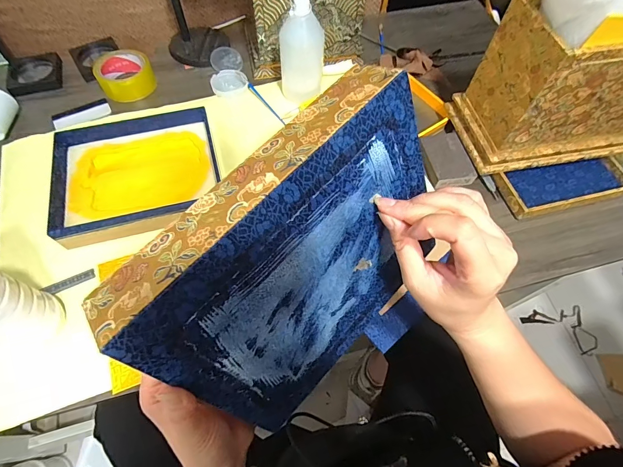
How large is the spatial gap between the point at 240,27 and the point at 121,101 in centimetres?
29.7

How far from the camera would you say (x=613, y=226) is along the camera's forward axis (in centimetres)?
54.8

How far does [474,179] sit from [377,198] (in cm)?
38.0

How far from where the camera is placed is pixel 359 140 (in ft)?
0.763

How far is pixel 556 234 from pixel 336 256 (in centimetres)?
45.1

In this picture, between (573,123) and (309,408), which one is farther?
(309,408)

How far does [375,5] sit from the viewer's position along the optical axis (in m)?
0.782

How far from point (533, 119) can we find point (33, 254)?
0.732 m

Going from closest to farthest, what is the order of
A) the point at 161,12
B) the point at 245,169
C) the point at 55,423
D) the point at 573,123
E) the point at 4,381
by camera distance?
the point at 245,169 → the point at 4,381 → the point at 573,123 → the point at 161,12 → the point at 55,423

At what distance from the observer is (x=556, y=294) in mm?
1212

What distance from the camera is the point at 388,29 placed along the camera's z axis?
76.0 centimetres

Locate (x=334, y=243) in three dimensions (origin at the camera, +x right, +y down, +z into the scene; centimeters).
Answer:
(1.8, 0.8, 26.1)

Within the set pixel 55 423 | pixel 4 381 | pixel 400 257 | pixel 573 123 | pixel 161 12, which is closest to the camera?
pixel 400 257

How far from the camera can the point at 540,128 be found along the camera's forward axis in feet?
1.638

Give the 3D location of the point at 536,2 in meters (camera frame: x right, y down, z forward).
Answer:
(0.285, -0.293, 0.435)

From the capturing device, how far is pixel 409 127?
26.3cm

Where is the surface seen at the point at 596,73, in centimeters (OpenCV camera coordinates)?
(35.1, -19.8, 42.4)

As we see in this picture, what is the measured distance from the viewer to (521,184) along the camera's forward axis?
1.871 ft

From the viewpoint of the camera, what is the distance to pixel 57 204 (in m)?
0.496

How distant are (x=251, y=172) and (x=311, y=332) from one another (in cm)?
14.5

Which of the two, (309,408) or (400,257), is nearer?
(400,257)

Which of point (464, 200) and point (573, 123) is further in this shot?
point (573, 123)

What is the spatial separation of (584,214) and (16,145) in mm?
945
